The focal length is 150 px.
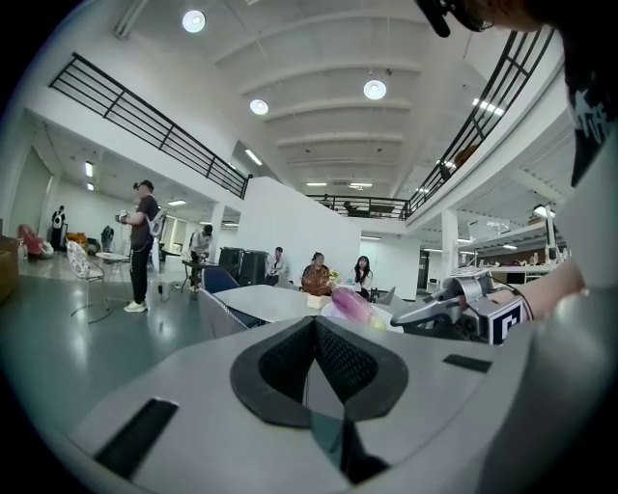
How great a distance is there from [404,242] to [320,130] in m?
6.095

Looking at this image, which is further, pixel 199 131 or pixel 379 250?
pixel 379 250

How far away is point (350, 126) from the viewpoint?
483.8 centimetres

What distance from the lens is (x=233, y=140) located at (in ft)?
13.531

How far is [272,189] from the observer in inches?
182.23

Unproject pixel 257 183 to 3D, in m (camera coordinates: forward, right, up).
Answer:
(4.861, -1.934, 2.276)

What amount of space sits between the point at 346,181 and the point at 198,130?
764.0 cm

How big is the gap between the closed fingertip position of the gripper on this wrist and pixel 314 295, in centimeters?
78.2

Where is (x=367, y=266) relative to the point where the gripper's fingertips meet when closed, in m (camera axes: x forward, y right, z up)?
(2.621, 1.093, -0.341)

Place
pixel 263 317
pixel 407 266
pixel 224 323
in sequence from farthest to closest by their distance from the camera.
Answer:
pixel 407 266
pixel 263 317
pixel 224 323

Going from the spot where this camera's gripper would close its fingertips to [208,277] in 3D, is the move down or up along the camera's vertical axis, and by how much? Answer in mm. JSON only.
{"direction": "down", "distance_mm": 217}

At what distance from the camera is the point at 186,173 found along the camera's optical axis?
282.5cm

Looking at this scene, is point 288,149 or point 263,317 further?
point 288,149

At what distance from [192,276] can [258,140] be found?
5.755 m

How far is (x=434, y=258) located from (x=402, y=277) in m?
2.762

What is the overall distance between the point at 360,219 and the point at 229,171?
5.124 meters

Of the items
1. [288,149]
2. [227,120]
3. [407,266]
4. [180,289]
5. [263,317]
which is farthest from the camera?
[288,149]

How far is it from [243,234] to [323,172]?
6.071 meters

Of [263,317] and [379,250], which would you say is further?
[379,250]

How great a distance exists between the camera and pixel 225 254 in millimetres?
3773

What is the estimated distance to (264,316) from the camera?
2.072 feet

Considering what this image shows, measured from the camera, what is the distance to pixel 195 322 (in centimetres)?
165.1

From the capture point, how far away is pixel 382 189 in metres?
8.117

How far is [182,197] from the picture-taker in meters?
3.737

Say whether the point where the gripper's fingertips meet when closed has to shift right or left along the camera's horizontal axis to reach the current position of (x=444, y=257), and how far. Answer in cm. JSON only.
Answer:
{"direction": "right", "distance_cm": 268.4}

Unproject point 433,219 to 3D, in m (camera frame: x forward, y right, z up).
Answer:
(3.039, 3.090, 0.690)

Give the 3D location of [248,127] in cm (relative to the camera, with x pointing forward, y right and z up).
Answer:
(447.3, -240.8, 461.0)
